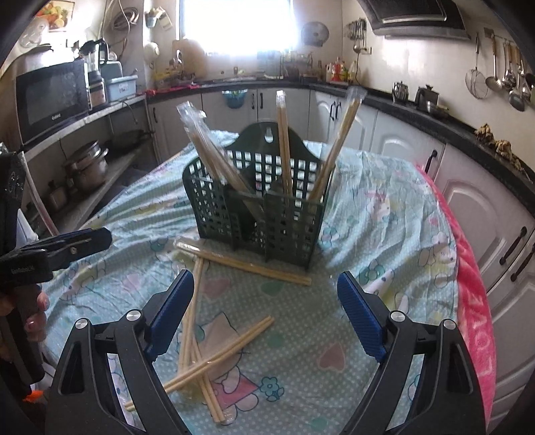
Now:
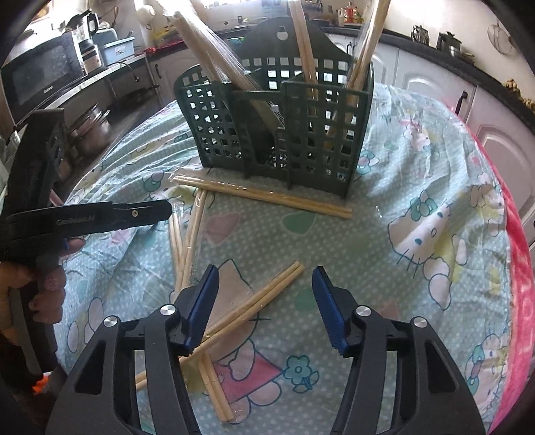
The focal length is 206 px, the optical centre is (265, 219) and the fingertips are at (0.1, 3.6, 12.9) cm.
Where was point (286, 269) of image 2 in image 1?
[262, 320]
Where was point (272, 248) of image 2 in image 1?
[252, 305]
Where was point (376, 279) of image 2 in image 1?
[325, 328]
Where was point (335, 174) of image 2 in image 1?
[301, 254]
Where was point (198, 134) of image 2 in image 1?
[198, 212]
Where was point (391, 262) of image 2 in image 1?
[337, 317]
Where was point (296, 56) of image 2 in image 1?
[278, 156]
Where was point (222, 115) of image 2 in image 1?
[219, 204]
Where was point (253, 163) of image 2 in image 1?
[240, 240]
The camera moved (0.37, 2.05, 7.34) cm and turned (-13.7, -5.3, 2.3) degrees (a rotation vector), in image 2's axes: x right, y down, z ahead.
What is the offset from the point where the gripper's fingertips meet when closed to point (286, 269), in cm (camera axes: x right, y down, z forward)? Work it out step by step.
Same point in image 1: (262, 320)
Lens distortion: small
Corrected for the turn = (262, 320) rotated by (13.7, 5.3, -2.3) degrees = (283, 264)
Shift in y = 264 - 269 = -5 px, too small to triangulate
Estimated depth ≈ 15.1 cm
Right of the camera = (x - centre x) * depth / focal length = (286 - 265) * 15.1 / 206 = 1.5 cm
Down from the camera = (y - centre y) * depth / focal length = (269 - 219) * 15.1 / 206 = 3.7 cm
From the fingertips = (right, down, depth) - fingertips = (1.5, 3.7, 15.1) - (0.1, 3.6, 12.9) = (1.4, 0.1, 2.2) cm
Between the fingers? no
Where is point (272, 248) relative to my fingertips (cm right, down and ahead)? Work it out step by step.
Same point in image 1: (252, 305)
Lens distortion: small
Corrected for the turn = (252, 305) rotated by (13.7, 5.3, -2.3) degrees = (274, 251)
Shift in y = 251 - 248 = 3 px, too small to triangulate
Estimated depth ≈ 16.5 cm
Right of the camera = (x - centre x) * depth / focal length = (272 - 265) * 16.5 / 206 = 0.6 cm
Down from the camera = (y - centre y) * depth / focal length = (248 - 219) * 16.5 / 206 = 2.3 cm
From the fingertips = (right, down, depth) - fingertips = (0.6, 2.3, 16.5) - (0.1, 3.6, 12.9) = (0.5, -1.3, 3.6) cm
Between the fingers? no
